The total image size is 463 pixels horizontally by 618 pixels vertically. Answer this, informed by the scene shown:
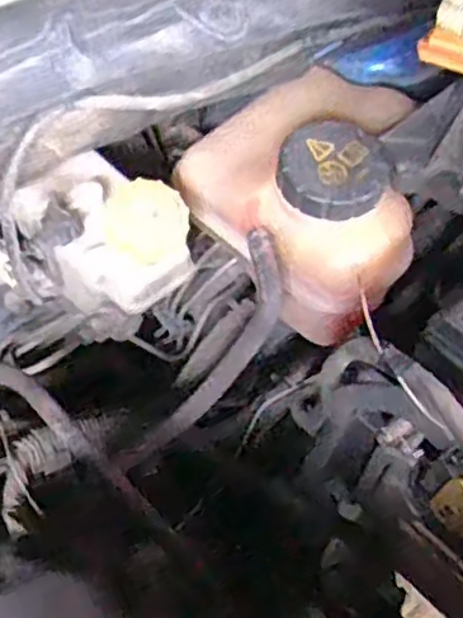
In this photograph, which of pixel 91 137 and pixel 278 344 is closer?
pixel 91 137

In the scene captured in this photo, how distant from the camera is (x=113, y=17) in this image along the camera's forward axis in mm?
427

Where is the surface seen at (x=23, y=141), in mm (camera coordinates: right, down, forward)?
(-120, -96, 448)

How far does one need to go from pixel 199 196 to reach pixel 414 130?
0.496 ft

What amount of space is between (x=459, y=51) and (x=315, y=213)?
0.122 m

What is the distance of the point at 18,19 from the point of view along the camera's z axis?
1.286 feet

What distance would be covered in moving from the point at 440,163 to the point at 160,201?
176mm

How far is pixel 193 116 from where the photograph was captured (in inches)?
29.76

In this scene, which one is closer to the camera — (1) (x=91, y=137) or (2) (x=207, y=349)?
(1) (x=91, y=137)

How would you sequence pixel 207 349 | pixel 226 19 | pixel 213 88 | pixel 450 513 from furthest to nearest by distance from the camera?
pixel 207 349 > pixel 213 88 > pixel 226 19 > pixel 450 513

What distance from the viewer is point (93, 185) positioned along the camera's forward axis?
0.532m

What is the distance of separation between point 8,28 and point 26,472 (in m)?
0.288

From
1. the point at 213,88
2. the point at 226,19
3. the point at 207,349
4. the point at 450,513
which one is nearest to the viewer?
the point at 450,513

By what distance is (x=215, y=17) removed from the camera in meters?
0.448

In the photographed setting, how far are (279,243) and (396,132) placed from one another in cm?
10.0

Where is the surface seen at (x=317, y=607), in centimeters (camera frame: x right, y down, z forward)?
(7.8, 27.0, 66.6)

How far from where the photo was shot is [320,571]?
67.4 centimetres

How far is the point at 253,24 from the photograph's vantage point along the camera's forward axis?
45.2cm

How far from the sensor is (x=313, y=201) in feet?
1.506

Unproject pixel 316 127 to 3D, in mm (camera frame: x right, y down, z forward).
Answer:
(53, -113, 481)

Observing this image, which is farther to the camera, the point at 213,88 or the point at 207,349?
the point at 207,349

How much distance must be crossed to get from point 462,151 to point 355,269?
0.095 metres

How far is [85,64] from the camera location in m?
0.419
